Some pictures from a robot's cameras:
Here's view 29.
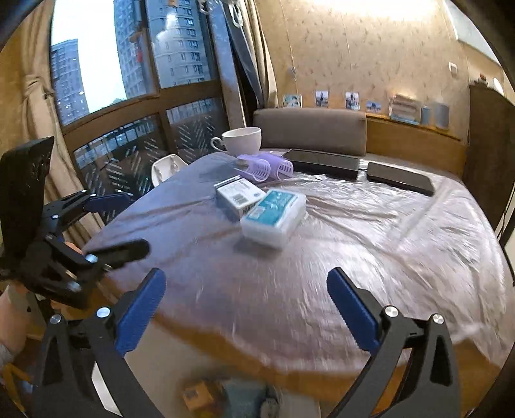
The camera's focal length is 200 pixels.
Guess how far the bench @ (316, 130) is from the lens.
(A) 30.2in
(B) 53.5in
(B)
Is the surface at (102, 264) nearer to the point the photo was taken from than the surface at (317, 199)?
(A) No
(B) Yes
(B)
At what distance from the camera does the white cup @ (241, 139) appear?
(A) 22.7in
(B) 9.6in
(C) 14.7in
(C)
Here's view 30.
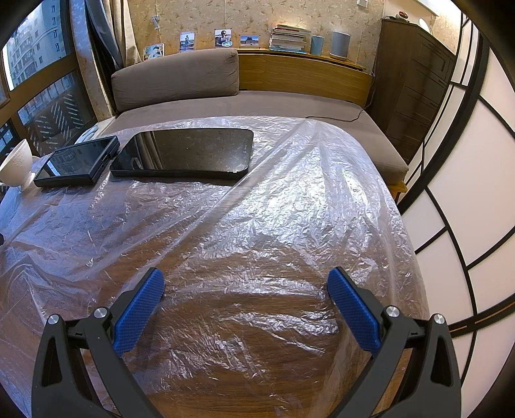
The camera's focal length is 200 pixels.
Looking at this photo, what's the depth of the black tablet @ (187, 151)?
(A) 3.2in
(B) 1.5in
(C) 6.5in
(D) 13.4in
(C)
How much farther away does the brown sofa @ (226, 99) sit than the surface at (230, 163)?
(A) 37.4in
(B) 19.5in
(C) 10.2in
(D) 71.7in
(A)
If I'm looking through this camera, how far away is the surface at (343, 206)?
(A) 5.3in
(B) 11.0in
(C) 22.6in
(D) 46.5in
(A)
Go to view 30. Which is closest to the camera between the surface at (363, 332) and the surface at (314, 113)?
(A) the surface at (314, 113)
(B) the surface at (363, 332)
(B)
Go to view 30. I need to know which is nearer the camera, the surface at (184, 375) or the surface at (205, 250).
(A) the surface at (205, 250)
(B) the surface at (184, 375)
(B)
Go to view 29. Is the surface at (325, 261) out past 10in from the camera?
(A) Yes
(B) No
(B)
